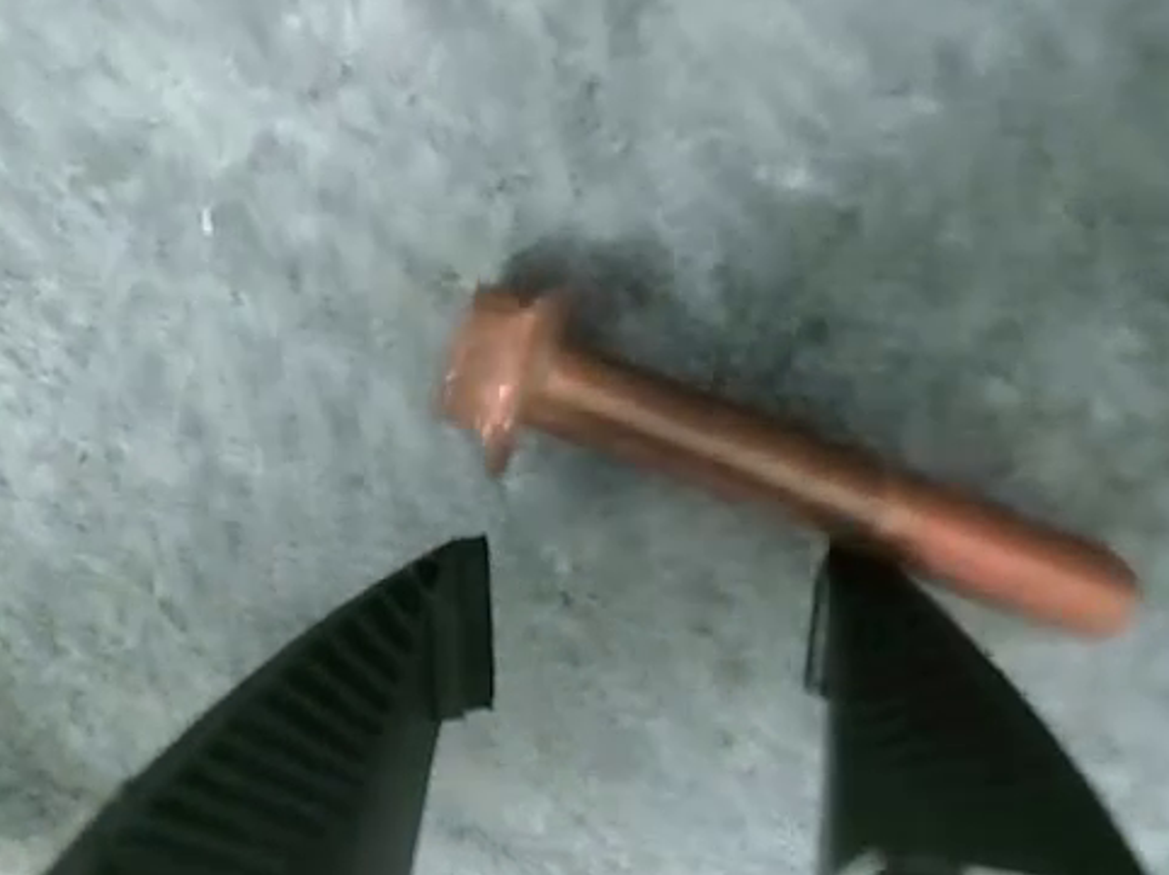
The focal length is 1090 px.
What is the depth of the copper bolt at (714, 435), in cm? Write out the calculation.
Physical size ≈ 7.1 cm
Edge pixels: (448, 361), (1093, 540)
Size in pixels = √((1093 − 448)² + (540 − 361)²) = 669 px
Distance from the camera = focal length × physical size / size in pixels = 1090 × 7.1 / 669 = 11.6 cm
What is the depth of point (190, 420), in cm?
13.7
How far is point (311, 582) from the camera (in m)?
0.149
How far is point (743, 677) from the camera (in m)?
0.141
